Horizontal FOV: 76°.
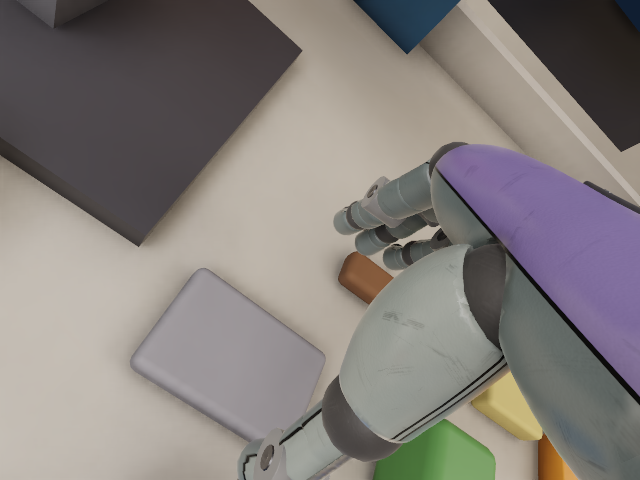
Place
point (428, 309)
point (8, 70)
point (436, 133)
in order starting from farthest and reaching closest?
point (436, 133) → point (8, 70) → point (428, 309)

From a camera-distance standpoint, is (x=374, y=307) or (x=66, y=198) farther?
(x=66, y=198)

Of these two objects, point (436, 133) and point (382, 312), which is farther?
point (436, 133)

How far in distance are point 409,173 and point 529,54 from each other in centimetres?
112.3

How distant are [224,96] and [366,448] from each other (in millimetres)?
237

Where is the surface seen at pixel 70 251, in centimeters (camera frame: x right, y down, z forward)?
(-11.8, 0.5, 19.5)

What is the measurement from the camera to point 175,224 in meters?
0.231

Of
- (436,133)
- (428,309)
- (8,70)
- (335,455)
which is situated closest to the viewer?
(428,309)

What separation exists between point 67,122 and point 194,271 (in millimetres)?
97

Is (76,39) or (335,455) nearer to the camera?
(335,455)

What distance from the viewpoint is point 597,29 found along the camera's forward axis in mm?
178

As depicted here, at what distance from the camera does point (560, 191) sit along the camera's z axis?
0.080 meters

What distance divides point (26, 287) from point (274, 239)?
5.23 inches

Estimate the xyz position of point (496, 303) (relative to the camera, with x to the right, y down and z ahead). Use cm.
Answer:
(3.2, 1.2, 7.6)

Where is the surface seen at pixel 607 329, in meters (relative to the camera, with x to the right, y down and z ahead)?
(0.039, 0.012, 0.055)

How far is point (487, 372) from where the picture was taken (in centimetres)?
8.0

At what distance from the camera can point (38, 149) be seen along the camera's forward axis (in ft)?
0.625

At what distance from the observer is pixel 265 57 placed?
31.0 centimetres

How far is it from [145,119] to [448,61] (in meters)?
0.418

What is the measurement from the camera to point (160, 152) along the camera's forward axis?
0.742 ft

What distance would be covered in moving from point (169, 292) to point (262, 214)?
0.081 m

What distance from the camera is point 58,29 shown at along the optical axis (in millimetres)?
221

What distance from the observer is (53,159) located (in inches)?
7.58
